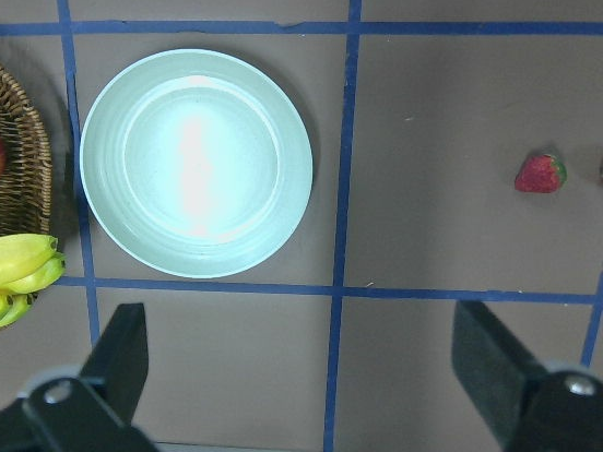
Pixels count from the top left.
Say whether the arm needs to shift left or right to align with the plate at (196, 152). left
Say whether the arm needs to shift left or right to align with the strawberry. right
What is the remaining forward travel for the fingers to reach the plate? approximately 292mm
